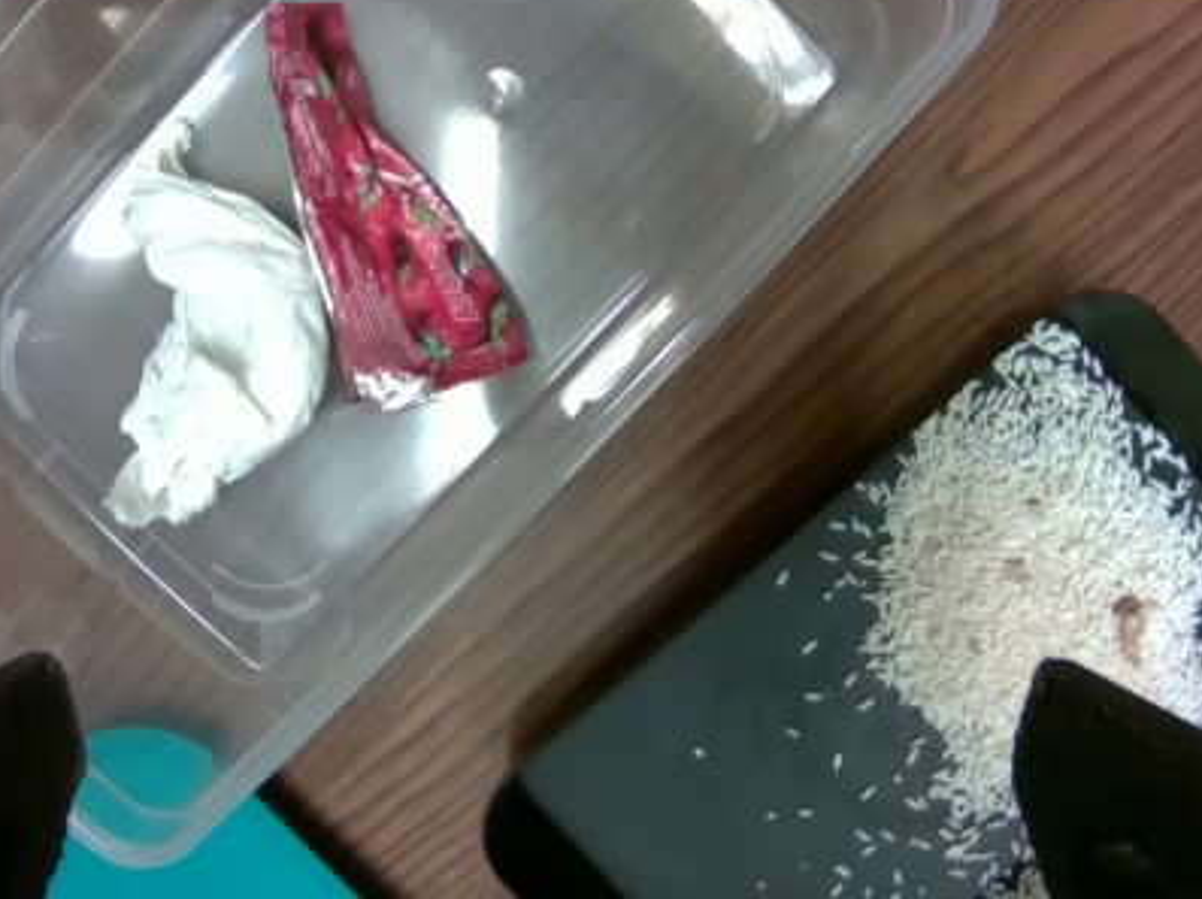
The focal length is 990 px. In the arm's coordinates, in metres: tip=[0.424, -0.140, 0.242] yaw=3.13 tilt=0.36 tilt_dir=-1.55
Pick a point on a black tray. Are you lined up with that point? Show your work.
Black tray: at (628, 812)
Where the gripper would land: (552, 443)
Error right in the picture ≈ 0.029 m
Error up in the picture ≈ -0.151 m
Picture right, in the arm's axes = (cos(yaw), sin(yaw)) = (cos(3.13), sin(3.13)) = (-1.000, 0.012)
Picture up, in the arm's axes = (-sin(yaw), cos(yaw)) = (-0.012, -1.000)
Move = error right * picture right + error up * picture up = 0.029 * (-1.000, 0.012) + (-0.151) * (-0.012, -1.000) = (-0.027, 0.151) m
New position = tip + move = (0.424, -0.140) + (-0.027, 0.151) = (0.397, 0.011) m
Length of the move = sqrt((-0.027)^2 + 0.151^2) = 0.153 m
Lined up (within 0.02 m)? 0.153 >= 0.02, so no
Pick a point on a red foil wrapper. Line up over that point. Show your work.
Red foil wrapper: at (419, 304)
Where the gripper would land: (552, 443)
Error right in the picture ≈ -0.043 m
Error up in the picture ≈ 0.033 m
Picture right, in the arm's axes = (cos(yaw), sin(yaw)) = (cos(3.13), sin(3.13)) = (-1.000, 0.012)
Picture up, in the arm's axes = (-sin(yaw), cos(yaw)) = (-0.012, -1.000)
Move = error right * picture right + error up * picture up = -0.043 * (-1.000, 0.012) + 0.033 * (-0.012, -1.000) = (0.043, -0.034) m
New position = tip + move = (0.424, -0.140) + (0.043, -0.034) = (0.467, -0.174) m
Length of the move = sqrt(0.043^2 + (-0.034)^2) = 0.055 m
Already lined up (within 0.02 m)? 0.055 >= 0.02, so no
